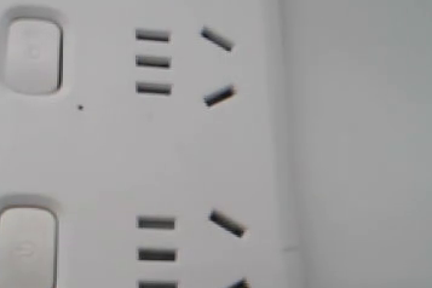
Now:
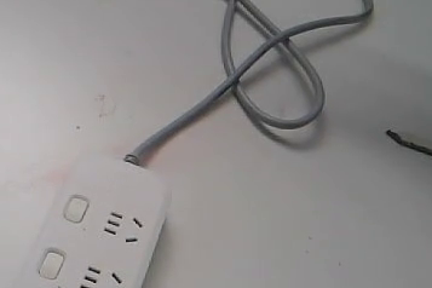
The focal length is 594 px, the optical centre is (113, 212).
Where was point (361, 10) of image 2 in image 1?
out of view
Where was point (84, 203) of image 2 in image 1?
out of view
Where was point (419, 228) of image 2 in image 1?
out of view
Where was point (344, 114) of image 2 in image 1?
out of view
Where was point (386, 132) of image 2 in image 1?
out of view
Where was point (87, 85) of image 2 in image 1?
out of view
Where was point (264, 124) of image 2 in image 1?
out of view
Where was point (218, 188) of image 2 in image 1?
out of view
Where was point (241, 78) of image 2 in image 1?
out of view
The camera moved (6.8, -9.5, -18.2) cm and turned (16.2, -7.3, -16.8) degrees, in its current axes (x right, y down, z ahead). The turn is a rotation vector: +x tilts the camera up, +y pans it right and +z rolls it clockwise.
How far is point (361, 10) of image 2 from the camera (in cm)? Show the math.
In image 1: out of view, so can't triangulate
Depth ≈ 55.9 cm
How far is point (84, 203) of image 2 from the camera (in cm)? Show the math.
In image 1: out of view, so can't triangulate
Depth ≈ 37.8 cm
